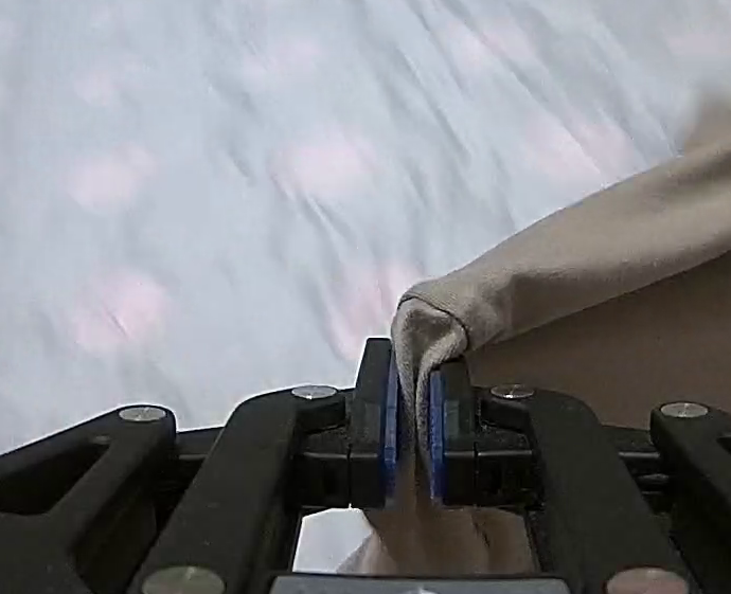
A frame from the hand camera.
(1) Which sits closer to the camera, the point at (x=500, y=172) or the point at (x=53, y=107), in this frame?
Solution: point at (x=500, y=172)
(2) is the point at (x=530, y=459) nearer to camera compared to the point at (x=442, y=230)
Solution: yes
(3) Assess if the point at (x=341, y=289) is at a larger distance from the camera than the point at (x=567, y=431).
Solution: yes
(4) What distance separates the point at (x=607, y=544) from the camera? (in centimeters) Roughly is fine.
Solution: 7
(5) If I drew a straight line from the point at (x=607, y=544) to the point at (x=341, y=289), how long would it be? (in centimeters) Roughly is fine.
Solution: 42
